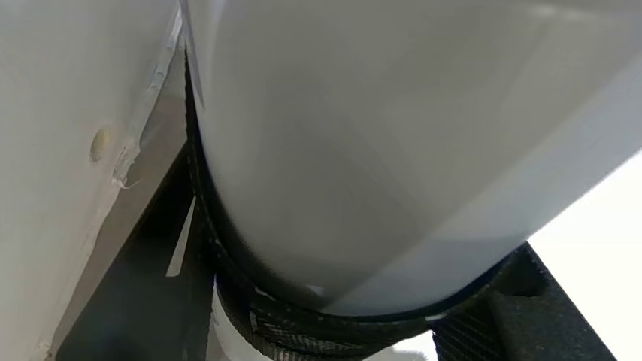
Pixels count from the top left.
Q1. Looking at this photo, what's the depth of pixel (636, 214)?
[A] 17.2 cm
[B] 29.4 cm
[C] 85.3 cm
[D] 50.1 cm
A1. B

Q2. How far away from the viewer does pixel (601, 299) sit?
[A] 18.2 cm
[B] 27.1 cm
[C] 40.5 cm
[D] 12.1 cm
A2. B

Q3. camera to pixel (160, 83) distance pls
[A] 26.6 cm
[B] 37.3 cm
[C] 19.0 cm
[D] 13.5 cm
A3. A

